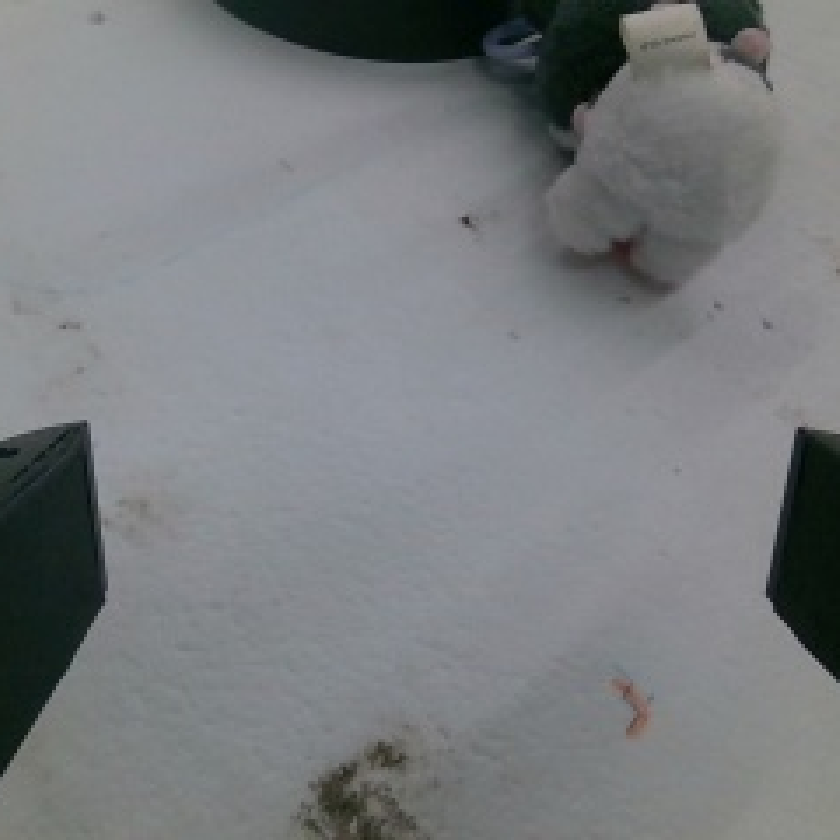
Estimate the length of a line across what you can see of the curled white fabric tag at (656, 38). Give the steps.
Physical span ~ 1.9 cm
Endpoints: (625, 41), (705, 35)
Span in pixels = sqrt((705 - 625)**2 + (41 - 35)**2) = 80 px
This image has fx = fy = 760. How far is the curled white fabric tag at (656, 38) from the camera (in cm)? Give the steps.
Distance from the camera = focal length * physical span / span in pixels = 760 * 1.9 / 80 = 18.1 cm
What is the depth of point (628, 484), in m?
0.177
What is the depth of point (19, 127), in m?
0.228
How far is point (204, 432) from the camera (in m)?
0.174
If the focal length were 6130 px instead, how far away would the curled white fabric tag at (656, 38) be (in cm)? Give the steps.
Distance from the camera = focal length * physical span / span in pixels = 6130 * 1.9 / 80 = 145.6 cm
